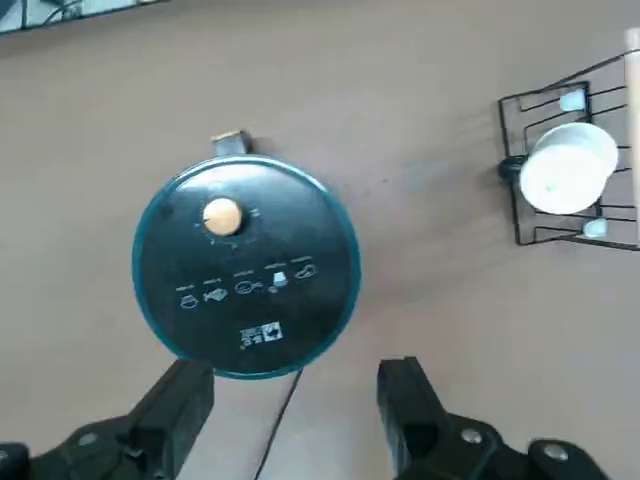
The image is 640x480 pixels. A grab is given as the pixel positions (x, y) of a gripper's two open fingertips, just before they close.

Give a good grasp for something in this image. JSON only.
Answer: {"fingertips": [[221, 186], [235, 247]]}

